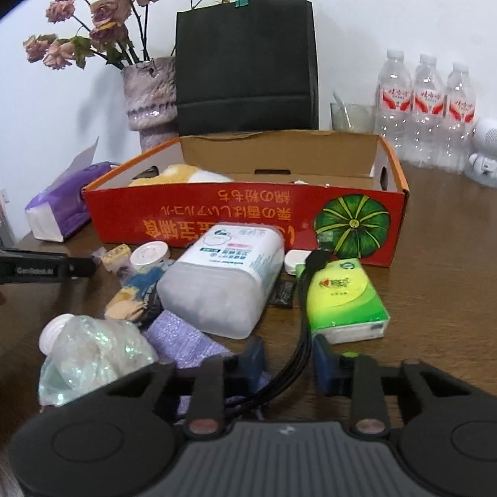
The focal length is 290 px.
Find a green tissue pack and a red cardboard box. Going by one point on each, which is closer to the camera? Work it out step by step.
Green tissue pack: at (347, 309), depth ≈ 17.7 cm
Red cardboard box: at (351, 207), depth ≈ 21.2 cm
Comparison: 17.7 < 21.2
Closer to the camera: green tissue pack
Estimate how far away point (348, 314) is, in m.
0.174
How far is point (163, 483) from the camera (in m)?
0.036
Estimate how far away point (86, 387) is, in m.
0.107
